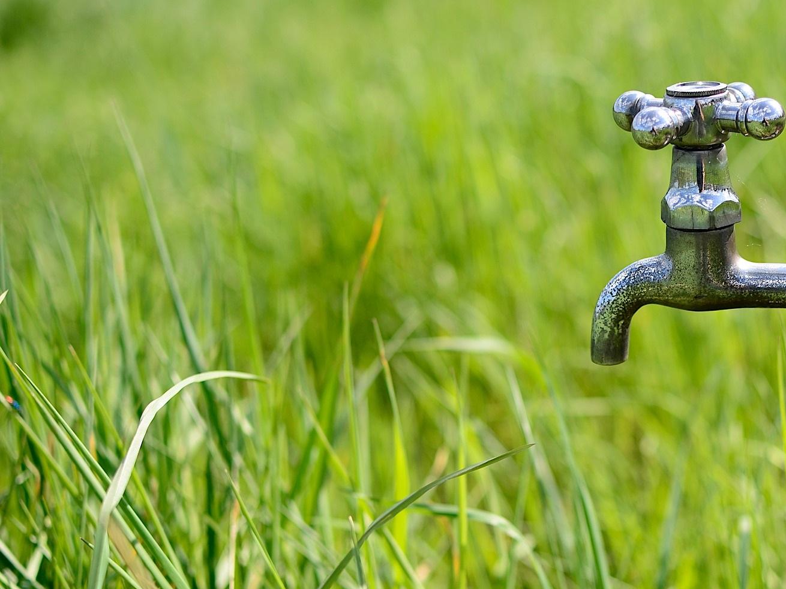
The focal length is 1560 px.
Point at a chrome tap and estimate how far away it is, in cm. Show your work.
Pixel: (698, 215)
Opposite edges: (622, 362), (712, 83)
Span in pixels = sqrt((712 - 622)^2 + (362 - 83)^2) = 293 px
Actual span: about 9.3 cm
Distance from the camera = focal length * actual span / span in pixels = 1560 * 9.3 / 293 = 49.5 cm
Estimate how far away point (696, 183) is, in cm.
49.3
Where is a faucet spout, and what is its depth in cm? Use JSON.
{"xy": [696, 286], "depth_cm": 50.7}
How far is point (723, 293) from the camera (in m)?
0.506
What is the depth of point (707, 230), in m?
0.493
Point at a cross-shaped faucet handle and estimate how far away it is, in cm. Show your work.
Pixel: (697, 116)
Opposite edges: (614, 116), (782, 113)
Span in pixels = sqrt((782 - 614)^2 + (116 - 113)^2) = 168 px
Actual span: about 5.1 cm
Distance from the camera = focal length * actual span / span in pixels = 1560 * 5.1 / 168 = 47.4 cm
